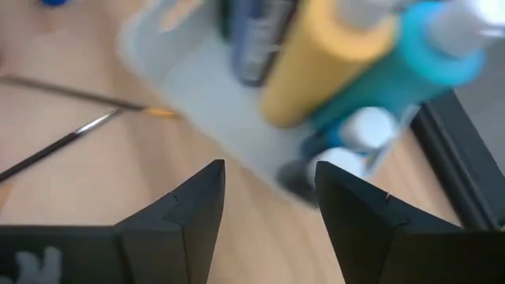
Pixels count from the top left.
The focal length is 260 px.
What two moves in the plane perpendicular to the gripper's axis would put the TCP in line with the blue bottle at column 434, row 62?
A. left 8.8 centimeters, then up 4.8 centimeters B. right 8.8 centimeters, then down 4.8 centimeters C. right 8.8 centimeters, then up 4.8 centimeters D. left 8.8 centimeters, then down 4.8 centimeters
C. right 8.8 centimeters, then up 4.8 centimeters
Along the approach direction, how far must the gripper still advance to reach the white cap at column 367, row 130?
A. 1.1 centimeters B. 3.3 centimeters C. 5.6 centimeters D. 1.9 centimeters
C. 5.6 centimeters
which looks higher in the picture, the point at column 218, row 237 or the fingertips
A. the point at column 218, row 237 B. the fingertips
B. the fingertips
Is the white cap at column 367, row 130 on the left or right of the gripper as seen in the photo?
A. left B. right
B. right
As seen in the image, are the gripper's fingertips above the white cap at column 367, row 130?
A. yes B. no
B. no
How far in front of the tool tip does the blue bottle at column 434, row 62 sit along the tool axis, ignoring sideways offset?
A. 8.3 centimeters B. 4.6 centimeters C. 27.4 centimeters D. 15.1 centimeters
B. 4.6 centimeters
